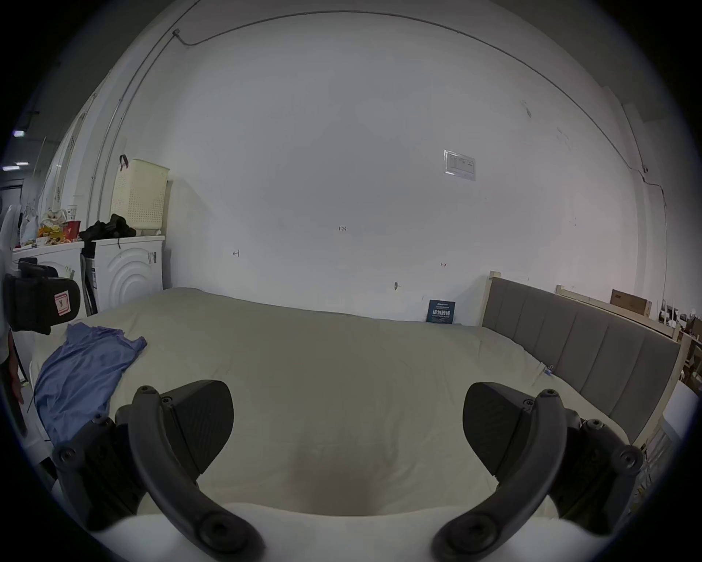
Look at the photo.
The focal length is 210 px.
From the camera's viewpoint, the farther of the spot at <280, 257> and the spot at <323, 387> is the spot at <280, 257>.
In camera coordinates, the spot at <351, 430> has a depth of thirty-six centimetres.
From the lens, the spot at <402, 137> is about one hundred two centimetres away.
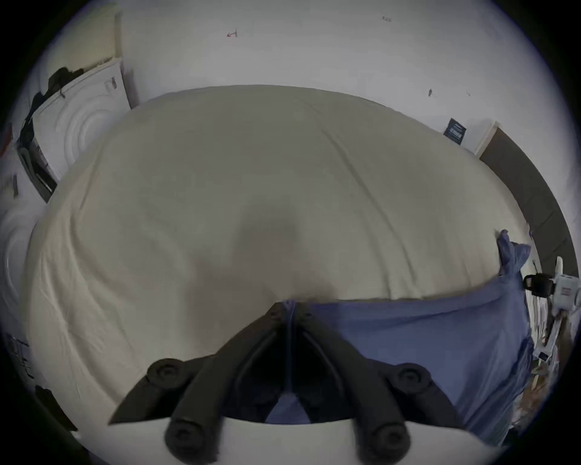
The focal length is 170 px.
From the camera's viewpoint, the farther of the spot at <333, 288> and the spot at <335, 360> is the spot at <333, 288>.
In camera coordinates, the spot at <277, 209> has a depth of sixteen centimetres.
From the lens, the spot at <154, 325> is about nine centimetres away.
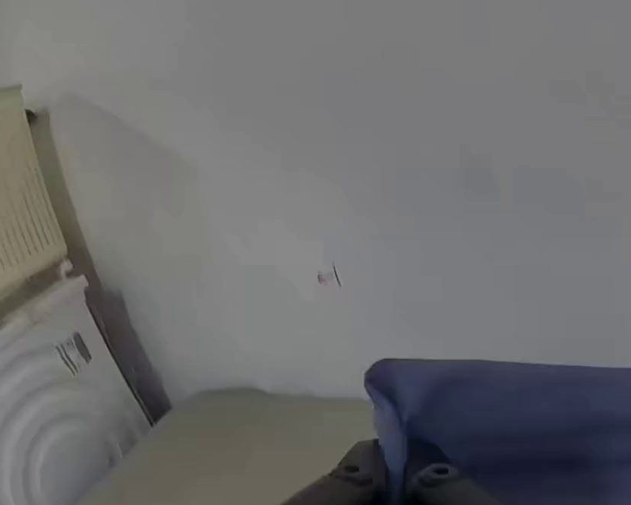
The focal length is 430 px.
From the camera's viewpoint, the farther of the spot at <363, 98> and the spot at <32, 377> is the spot at <32, 377>.
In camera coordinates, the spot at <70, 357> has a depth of eighty-nine centimetres.
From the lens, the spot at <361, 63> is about sixty-three centimetres away.
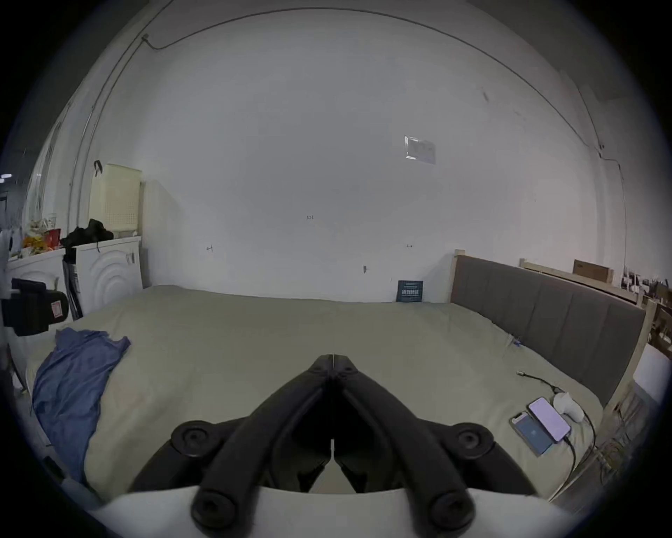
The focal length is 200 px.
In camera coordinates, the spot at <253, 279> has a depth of one hundred fourteen centimetres.
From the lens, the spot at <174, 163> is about ninety-seven centimetres away.
